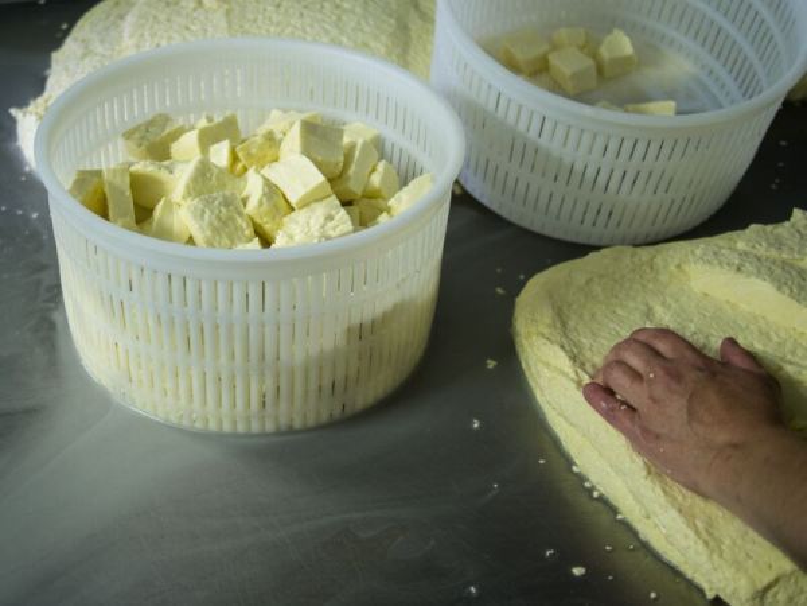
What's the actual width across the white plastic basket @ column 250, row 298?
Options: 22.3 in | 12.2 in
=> 12.2 in
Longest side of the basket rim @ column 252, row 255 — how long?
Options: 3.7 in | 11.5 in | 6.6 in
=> 11.5 in
